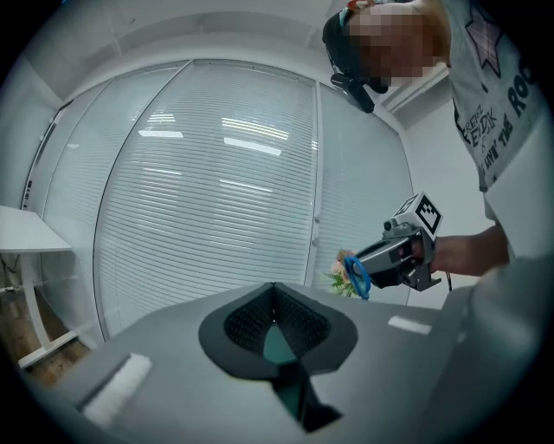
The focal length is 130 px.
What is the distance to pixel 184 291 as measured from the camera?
43.6cm

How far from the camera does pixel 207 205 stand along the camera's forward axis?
49.7 cm

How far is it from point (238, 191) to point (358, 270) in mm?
501

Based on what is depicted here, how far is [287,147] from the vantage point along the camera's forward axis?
0.614 metres

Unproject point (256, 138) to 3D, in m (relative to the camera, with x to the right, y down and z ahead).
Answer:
(-0.096, -0.407, 0.581)

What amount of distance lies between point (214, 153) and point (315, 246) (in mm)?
626

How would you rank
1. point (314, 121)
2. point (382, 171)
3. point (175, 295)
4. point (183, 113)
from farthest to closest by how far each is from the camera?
1. point (382, 171)
2. point (314, 121)
3. point (183, 113)
4. point (175, 295)

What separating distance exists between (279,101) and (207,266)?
986 millimetres

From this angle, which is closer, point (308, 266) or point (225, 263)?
point (225, 263)

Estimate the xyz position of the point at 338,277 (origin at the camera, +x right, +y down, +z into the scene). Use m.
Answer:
(0.192, 0.178, 0.363)

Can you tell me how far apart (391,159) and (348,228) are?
2.860ft

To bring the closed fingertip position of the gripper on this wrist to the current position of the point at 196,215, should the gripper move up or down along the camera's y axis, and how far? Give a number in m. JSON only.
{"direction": "up", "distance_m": 0.074}

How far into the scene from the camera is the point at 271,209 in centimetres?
55.9

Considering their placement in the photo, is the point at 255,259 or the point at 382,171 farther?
the point at 382,171

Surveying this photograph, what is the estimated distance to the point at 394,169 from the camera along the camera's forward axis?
83.9cm

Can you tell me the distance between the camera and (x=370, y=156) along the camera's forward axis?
2.542ft

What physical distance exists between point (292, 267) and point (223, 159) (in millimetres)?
571

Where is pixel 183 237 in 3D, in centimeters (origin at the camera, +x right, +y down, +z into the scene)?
(-37.1, 6.7, 46.1)

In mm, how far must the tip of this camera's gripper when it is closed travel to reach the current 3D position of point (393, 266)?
173

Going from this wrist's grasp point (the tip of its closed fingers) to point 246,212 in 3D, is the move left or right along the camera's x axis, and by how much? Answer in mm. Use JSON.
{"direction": "left", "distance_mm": 132}

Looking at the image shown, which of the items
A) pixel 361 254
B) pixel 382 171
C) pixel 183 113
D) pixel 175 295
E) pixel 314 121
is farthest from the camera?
pixel 382 171

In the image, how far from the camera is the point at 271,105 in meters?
0.630

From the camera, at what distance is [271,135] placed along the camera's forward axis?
0.602 meters

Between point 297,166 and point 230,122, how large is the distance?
0.415m

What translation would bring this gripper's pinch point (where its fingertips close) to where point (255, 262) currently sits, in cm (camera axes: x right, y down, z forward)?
(-9.2, 11.9, 41.1)

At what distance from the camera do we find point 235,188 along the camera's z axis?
20.93 inches

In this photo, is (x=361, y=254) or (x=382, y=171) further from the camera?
(x=382, y=171)
